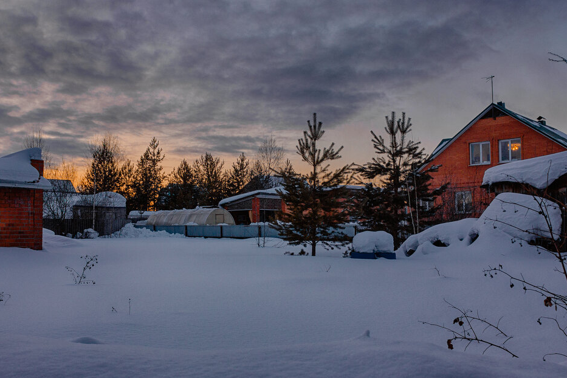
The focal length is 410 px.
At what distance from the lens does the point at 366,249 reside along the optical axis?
42.6ft

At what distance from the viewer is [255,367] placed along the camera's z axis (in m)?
2.16

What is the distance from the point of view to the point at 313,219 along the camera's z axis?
46.8 feet

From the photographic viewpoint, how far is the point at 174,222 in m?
35.0

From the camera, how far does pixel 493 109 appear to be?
22.4 meters

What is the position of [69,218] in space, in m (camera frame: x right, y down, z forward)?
(-17.17, 2.35, 32.46)

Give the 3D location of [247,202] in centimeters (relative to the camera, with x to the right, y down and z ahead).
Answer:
(-311, 116, 3536)

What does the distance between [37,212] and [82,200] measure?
2498 cm

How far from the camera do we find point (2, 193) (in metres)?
12.0

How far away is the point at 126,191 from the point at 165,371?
4581cm

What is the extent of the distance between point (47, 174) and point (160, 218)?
10.2 m

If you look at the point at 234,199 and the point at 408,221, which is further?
the point at 234,199

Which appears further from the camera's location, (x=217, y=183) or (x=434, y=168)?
(x=217, y=183)

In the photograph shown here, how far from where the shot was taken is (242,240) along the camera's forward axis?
85.2 ft

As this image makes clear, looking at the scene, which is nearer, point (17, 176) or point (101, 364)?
point (101, 364)

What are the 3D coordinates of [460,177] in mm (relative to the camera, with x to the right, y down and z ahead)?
(9946, -652, 23326)

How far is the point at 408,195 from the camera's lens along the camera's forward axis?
14.6 m

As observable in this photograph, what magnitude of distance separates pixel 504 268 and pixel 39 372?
913 cm

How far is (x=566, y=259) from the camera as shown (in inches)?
372

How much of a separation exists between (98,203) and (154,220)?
5.19m

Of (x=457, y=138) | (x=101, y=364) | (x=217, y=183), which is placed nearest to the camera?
(x=101, y=364)

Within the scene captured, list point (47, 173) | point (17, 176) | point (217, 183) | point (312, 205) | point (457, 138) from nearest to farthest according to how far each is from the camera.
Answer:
point (17, 176) < point (312, 205) < point (457, 138) < point (47, 173) < point (217, 183)

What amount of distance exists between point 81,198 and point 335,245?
28936 mm
